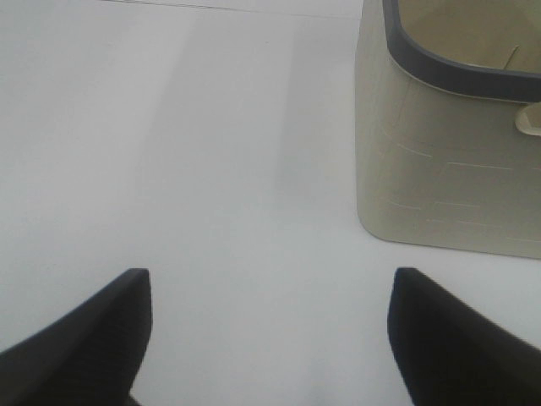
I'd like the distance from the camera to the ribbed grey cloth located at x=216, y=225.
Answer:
I can't answer that: there isn't a ribbed grey cloth in the photo.
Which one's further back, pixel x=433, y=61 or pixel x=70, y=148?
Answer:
Pixel x=70, y=148 is the farther one.
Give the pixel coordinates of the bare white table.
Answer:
x=169, y=152
